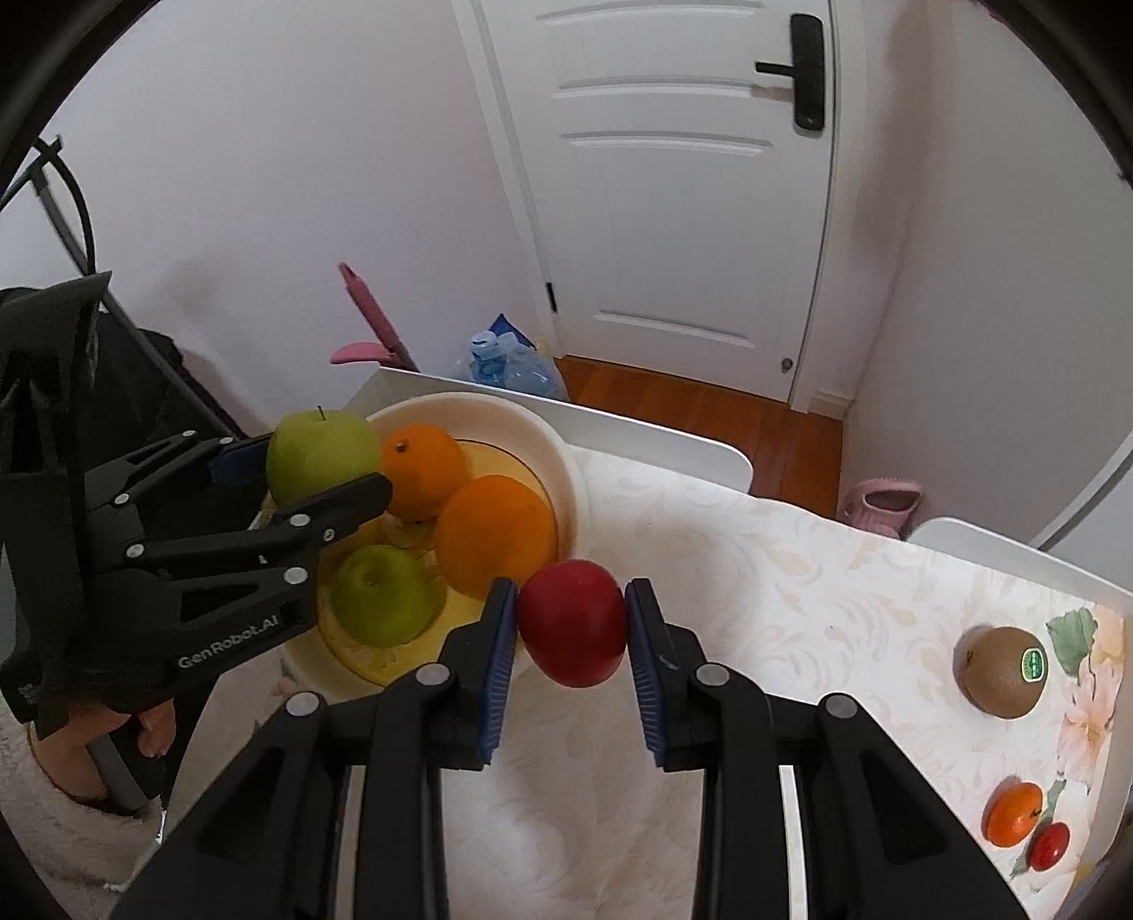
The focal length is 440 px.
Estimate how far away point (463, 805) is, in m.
0.161
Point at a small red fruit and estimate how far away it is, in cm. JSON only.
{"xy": [572, 605], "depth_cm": 10.8}
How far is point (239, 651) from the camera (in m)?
0.085
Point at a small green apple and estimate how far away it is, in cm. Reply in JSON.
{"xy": [320, 449], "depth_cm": 15.2}
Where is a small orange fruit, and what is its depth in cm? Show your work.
Location: (493, 529)
Edge pixels: (440, 572), (542, 500)
Apparent span = sqrt((542 - 440)**2 + (572 - 500)**2) = 125 px
Physical span ~ 5.8 cm
Distance = focal length * physical span / apparent span = 440 * 5.8 / 125 = 20.4 cm
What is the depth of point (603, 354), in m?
1.381
